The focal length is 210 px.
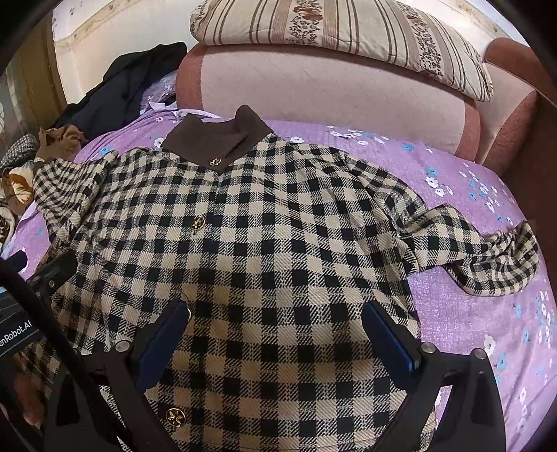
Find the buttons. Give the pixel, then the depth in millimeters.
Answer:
(198, 223), 194 millimeters

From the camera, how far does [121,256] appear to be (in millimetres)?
172

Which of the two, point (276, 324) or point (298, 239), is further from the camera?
point (298, 239)

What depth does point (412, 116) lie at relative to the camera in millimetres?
341

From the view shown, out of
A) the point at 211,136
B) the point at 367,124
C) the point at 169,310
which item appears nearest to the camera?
the point at 169,310

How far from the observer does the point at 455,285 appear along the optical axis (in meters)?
0.17

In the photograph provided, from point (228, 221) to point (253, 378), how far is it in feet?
0.45

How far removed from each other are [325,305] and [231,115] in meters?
0.44

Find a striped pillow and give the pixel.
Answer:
(340,38)

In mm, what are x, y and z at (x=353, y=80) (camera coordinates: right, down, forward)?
(158, -324, 324)

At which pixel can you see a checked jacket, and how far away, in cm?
[264,243], 18.1 cm

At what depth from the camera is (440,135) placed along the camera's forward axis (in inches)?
13.62

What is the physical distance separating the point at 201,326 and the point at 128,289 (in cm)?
7.9

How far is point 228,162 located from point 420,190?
10.65 inches

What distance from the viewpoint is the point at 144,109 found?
0.40 meters

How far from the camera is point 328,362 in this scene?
0.13 meters

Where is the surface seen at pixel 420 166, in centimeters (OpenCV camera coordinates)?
(24.9, -12.6, 29.2)

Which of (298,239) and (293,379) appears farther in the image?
(298,239)

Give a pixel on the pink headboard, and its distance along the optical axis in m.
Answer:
[330,90], 0.350 m

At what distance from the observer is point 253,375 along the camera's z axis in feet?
0.41

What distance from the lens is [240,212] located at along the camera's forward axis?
20.3 centimetres
